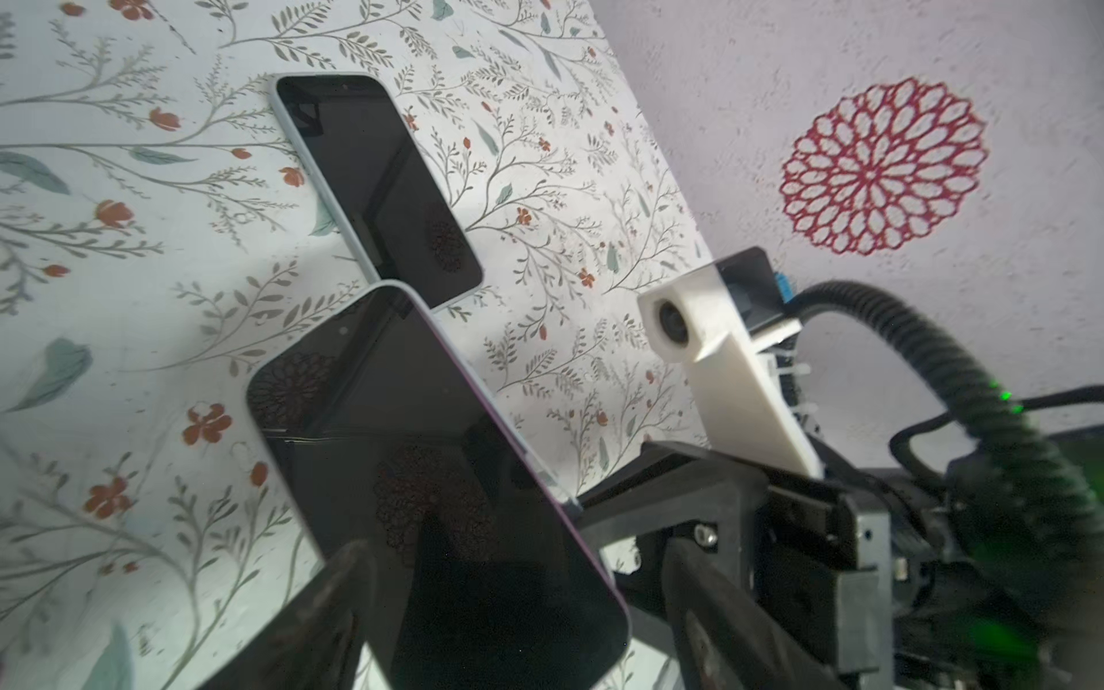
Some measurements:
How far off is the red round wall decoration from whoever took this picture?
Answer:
17.0 inches.
